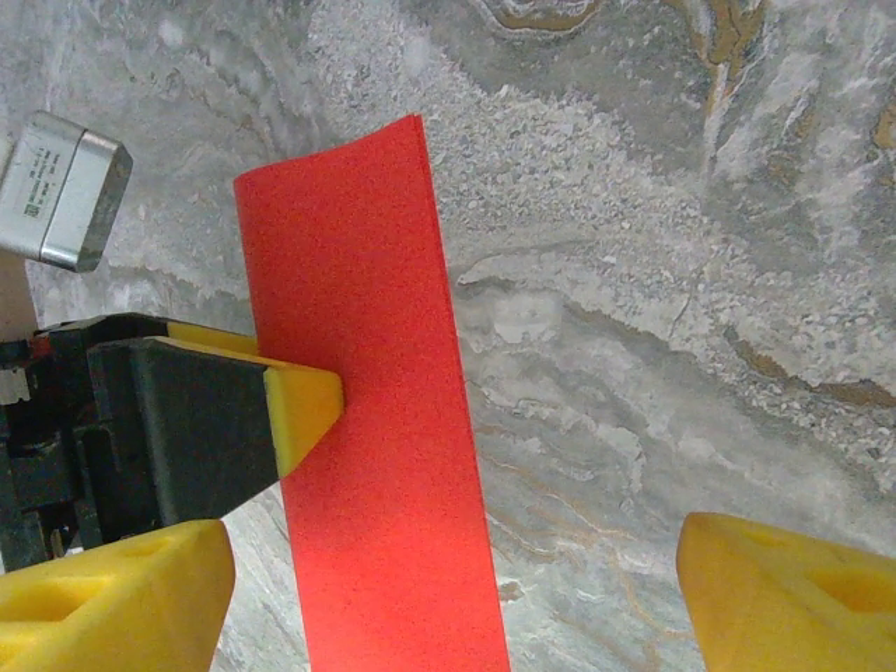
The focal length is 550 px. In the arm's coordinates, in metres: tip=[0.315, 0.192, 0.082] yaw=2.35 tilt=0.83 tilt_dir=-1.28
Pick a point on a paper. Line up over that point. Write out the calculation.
Paper: pixel (368, 462)
Going straight down, the gripper lands at: (633, 454)
Offset right in the image ≈ -0.099 m
Offset up in the image ≈ -0.020 m
Image right, in the arm's axes = (cos(yaw), sin(yaw)) = (cos(2.35), sin(2.35)) = (-0.703, 0.711)
Image up, in the arm's axes = (-sin(yaw), cos(yaw)) = (-0.711, -0.703)
Move = offset right × image right + offset up × image up = -0.099 × (-0.703, 0.711) + (-0.020) × (-0.711, -0.703) = (0.084, -0.056) m
Target = tip + move = (0.315, 0.192) + (0.084, -0.056) = (0.399, 0.136) m
Length of the move = √(0.084² + (-0.056)²) = 0.101 m
Already lined up (within 0.02 m)? 0.101 ≥ 0.02, so no
